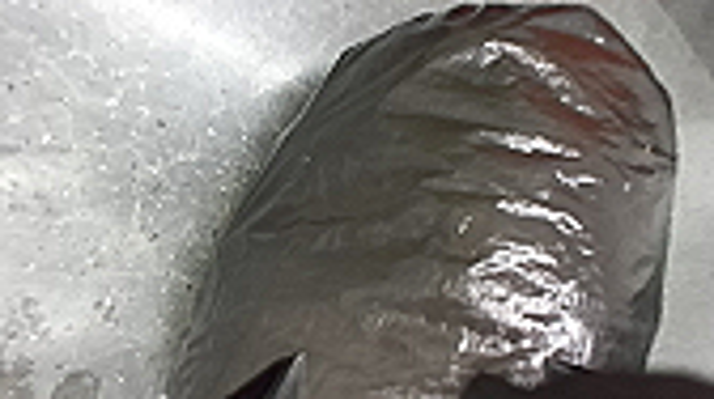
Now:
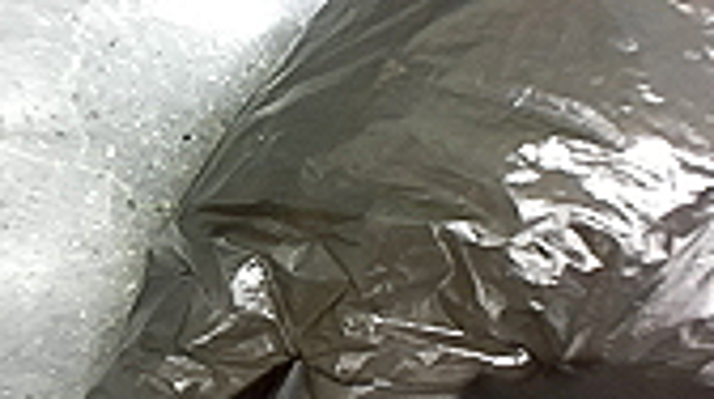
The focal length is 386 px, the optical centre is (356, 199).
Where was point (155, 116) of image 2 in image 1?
[195, 224]
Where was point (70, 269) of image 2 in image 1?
[162, 340]
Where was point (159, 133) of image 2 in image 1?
[200, 235]
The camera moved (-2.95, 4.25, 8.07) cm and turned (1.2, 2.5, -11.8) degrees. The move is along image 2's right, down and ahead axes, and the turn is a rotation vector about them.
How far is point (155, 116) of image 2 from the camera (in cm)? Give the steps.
Match in image 1: (195, 224)
Lens distortion: small
Without the rotation = (195, 224) rotated by (-1.2, -2.5, 11.8) degrees = (172, 197)
Disparity in y = 197 − 116 = 81 px
Pixels from centre = 197 − 199 = -2 px
Depth = (focal length × move down − pixels from centre × move ahead) ÷ disparity = (386 × 4.25 − (-2) × 8.07) ÷ 81 = (1640.5 − (-16.14)) ÷ 81 = 1656.64 ÷ 81 = 20.5 cm
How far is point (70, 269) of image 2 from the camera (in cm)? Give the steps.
Match in image 1: (162, 340)
Lens distortion: small
Without the rotation = (162, 340) rotated by (-1.2, -2.5, 11.8) degrees = (112, 307)
Disparity in x = 112 − 70 = 42 px
Pixels from centre = 112 − 356 = -244 px
Depth = (focal length × move right − pixels from centre × move ahead) ÷ disparity = (386 × (-2.95) − (-244) × 8.07) ÷ 42 = (-1138.7 − (-1969.08)) ÷ 42 = 830.38 ÷ 42 = 19.8 cm
